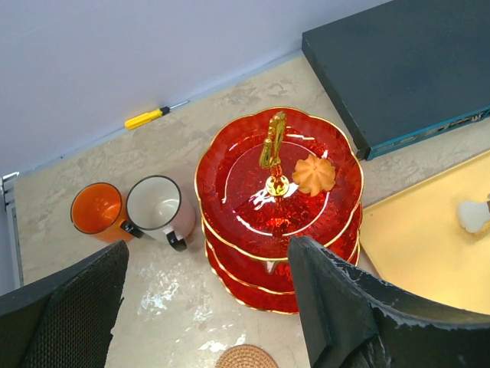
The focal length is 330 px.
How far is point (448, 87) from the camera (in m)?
0.552
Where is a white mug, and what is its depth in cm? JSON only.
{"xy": [159, 207], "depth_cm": 55.0}
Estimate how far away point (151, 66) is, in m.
0.614
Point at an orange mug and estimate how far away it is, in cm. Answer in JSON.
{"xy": [98, 211], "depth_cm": 56.7}
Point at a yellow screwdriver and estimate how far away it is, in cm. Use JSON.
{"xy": [148, 116], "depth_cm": 68.3}
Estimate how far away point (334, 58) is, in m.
0.613
